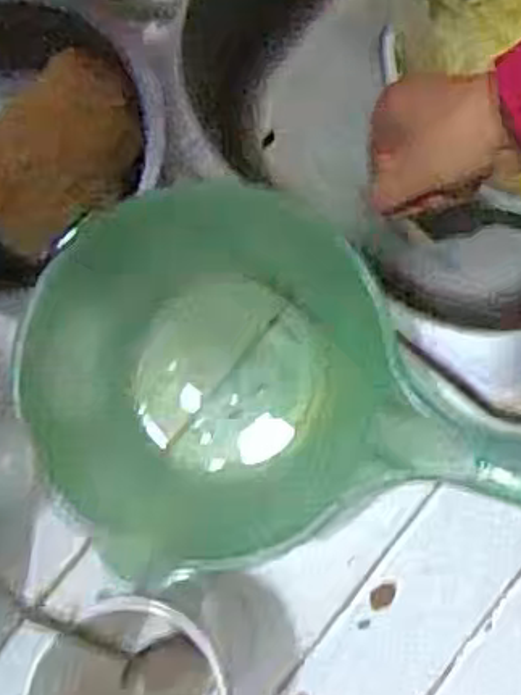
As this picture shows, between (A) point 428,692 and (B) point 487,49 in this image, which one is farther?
(B) point 487,49

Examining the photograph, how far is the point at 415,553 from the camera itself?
514mm

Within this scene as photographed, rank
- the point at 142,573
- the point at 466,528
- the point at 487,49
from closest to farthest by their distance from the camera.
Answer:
1. the point at 142,573
2. the point at 466,528
3. the point at 487,49

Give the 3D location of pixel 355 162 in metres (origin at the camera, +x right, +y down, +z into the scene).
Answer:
(0.069, -0.135, 0.689)

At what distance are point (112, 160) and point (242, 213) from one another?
0.07 meters

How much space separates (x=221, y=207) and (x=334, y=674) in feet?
0.81

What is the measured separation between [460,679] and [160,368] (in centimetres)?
21.9

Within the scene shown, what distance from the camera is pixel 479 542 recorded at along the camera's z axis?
510 mm

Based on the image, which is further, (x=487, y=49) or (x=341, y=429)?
(x=487, y=49)

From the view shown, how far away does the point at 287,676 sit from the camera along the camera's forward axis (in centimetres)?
51.5

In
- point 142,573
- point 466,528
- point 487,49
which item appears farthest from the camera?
point 487,49

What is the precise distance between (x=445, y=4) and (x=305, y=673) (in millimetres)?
425

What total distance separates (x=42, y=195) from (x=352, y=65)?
26.4 centimetres

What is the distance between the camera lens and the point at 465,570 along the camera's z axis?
0.51m

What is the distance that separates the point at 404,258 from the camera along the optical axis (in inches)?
25.86

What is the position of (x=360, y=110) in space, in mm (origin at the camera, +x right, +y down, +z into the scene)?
(72, -171, 681)

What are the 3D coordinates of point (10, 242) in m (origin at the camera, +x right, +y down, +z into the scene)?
(-0.127, -0.056, 0.517)

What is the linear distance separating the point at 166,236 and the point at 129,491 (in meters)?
0.13

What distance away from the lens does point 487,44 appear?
0.63m

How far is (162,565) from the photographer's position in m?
0.46

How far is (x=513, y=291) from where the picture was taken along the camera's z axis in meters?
0.64

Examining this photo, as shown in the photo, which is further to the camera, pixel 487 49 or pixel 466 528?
pixel 487 49

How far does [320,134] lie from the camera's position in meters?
0.69
